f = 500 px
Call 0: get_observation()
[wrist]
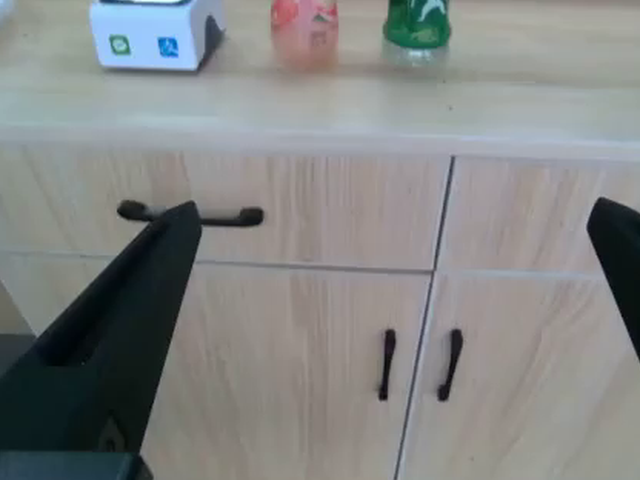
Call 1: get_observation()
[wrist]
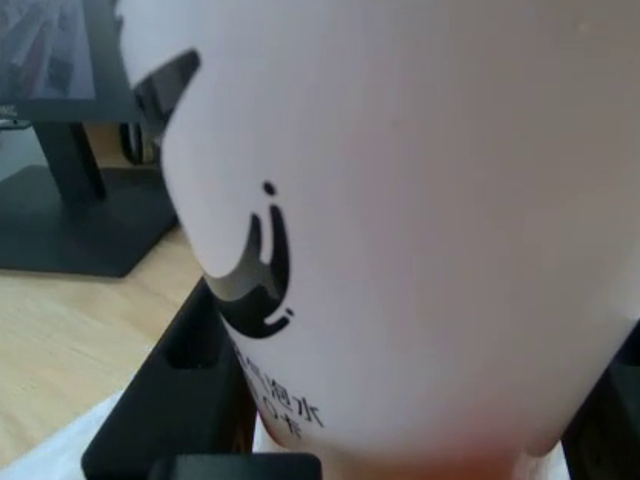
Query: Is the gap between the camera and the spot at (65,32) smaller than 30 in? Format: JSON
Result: {"result": true}
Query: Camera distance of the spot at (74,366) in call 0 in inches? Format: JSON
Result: {"result_in": 3.1}
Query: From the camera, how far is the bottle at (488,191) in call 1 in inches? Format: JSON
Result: {"result_in": 1.8}
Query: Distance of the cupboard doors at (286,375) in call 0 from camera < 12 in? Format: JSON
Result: {"result": false}
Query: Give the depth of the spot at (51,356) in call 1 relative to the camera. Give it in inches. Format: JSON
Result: {"result_in": 13.1}
